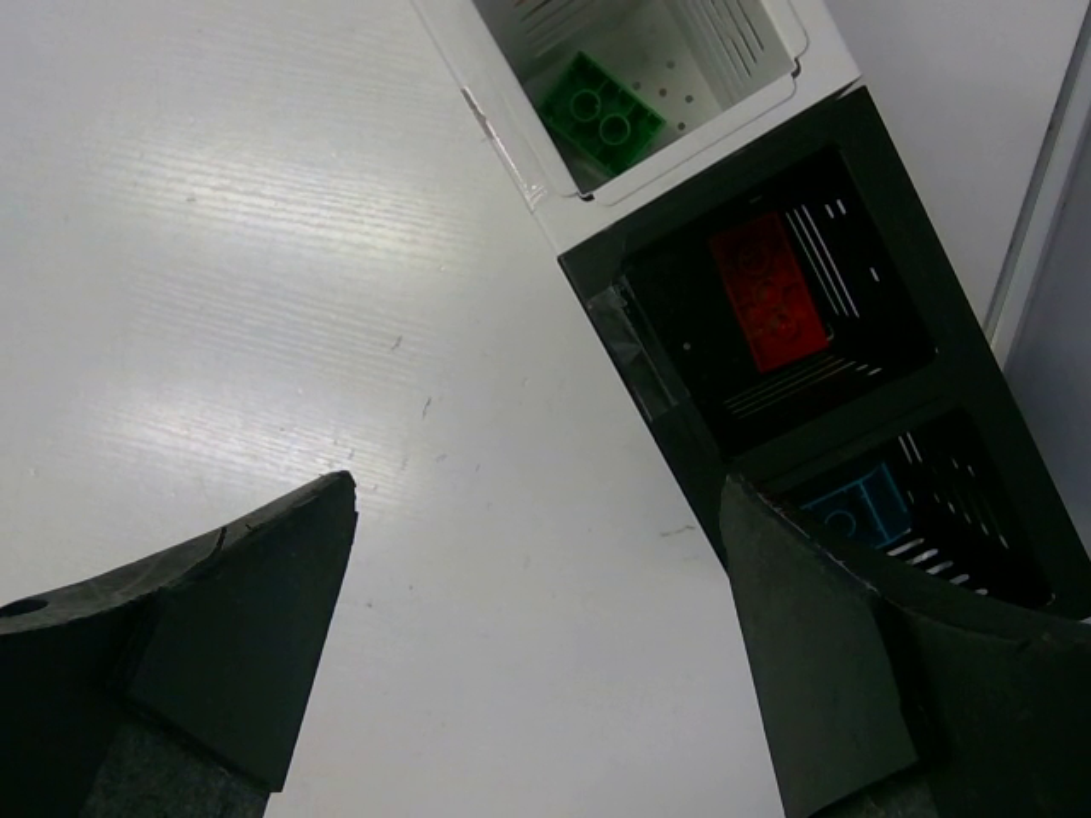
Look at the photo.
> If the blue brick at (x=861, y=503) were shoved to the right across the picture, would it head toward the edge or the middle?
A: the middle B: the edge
B: the edge
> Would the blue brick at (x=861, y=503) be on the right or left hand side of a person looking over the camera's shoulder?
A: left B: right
B: right
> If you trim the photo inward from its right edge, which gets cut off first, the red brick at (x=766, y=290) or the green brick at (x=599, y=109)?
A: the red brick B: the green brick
A: the red brick
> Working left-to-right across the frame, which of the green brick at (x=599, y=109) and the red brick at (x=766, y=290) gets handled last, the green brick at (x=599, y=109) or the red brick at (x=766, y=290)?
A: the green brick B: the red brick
B: the red brick
